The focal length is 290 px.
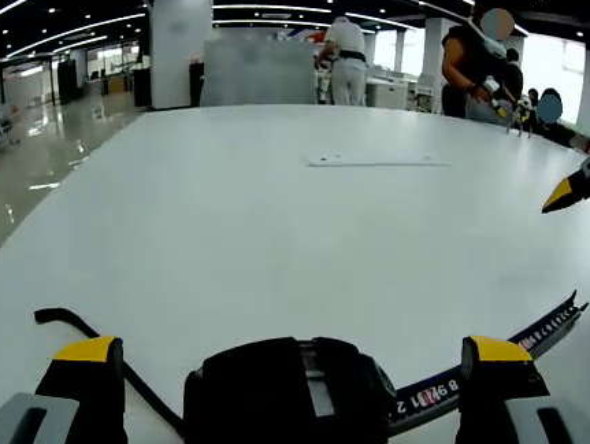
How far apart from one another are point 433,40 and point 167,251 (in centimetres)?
647.8

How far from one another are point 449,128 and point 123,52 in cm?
578.1

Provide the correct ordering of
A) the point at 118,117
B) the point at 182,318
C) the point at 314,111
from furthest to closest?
the point at 118,117 → the point at 314,111 → the point at 182,318

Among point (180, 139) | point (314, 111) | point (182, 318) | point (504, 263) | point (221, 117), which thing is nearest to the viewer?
point (182, 318)

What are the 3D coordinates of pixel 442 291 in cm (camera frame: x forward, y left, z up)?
(23.7, -13.6, -6.5)

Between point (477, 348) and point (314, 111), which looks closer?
point (477, 348)

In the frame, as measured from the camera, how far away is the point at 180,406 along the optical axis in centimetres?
14.4

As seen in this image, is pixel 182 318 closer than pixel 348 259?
Yes

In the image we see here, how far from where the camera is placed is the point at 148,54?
12.849 feet

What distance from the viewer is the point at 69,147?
302.5 centimetres

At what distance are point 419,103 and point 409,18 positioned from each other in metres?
2.207

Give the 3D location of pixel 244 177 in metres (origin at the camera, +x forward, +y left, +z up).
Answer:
(0.437, 0.078, 0.068)

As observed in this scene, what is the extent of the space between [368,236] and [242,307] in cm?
16.1

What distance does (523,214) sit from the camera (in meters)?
0.373

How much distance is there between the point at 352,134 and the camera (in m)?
0.694

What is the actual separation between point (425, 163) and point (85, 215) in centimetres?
60.0

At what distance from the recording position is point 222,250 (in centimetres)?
28.1

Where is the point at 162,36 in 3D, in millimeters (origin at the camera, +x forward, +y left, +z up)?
(3643, 2200, 2983)

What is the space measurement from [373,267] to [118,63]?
20.044 ft

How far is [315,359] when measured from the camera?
89 mm

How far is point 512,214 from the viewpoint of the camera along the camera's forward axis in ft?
1.216

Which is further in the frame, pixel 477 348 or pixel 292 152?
pixel 292 152

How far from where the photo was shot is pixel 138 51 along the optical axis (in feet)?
13.021
